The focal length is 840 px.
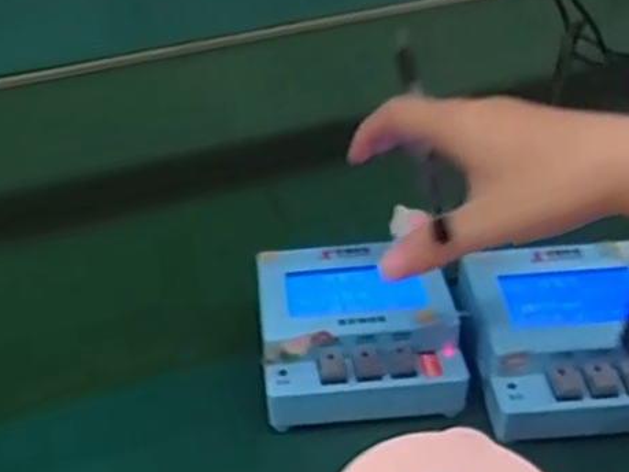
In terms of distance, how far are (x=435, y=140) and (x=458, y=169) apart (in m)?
0.02

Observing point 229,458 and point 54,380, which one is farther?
point 54,380

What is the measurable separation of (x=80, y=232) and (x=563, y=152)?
0.45 metres

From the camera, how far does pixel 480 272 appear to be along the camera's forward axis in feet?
1.51

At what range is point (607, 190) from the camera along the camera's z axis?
331 mm

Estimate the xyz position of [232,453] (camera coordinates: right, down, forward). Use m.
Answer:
(-0.049, 0.129, 0.496)

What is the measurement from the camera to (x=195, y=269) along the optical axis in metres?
0.68

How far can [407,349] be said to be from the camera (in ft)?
1.42

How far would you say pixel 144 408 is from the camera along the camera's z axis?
49.9cm

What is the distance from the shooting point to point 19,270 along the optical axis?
66.0 centimetres

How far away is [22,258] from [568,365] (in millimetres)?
434

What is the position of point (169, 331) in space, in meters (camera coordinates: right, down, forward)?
(-0.117, 0.076, 0.669)

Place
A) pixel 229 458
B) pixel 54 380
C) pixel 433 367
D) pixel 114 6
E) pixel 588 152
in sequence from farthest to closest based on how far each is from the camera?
pixel 114 6 > pixel 54 380 > pixel 229 458 > pixel 433 367 > pixel 588 152

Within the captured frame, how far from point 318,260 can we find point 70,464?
190 millimetres

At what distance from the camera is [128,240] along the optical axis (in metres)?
0.68

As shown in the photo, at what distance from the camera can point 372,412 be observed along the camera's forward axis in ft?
1.42

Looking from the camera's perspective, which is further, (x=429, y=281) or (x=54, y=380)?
(x=54, y=380)

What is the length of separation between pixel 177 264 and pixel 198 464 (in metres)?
0.22

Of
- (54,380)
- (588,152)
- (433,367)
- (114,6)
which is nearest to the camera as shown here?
(588,152)

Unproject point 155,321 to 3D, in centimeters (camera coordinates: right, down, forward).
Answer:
(-12.8, 6.9, 67.1)

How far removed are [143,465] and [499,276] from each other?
234 millimetres

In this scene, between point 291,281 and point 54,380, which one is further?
point 54,380

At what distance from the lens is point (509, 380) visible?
422 millimetres
